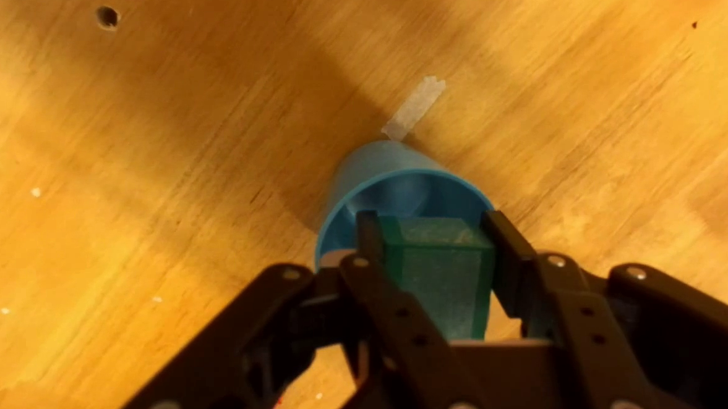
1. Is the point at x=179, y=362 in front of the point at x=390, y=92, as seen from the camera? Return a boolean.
True
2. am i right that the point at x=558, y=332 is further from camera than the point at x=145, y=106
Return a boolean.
False
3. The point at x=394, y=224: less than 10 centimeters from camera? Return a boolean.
False
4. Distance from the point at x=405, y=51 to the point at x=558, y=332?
About 17.5 centimeters.
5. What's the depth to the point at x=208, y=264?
About 26.9 centimeters.
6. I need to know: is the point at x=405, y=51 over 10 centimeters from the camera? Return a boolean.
True
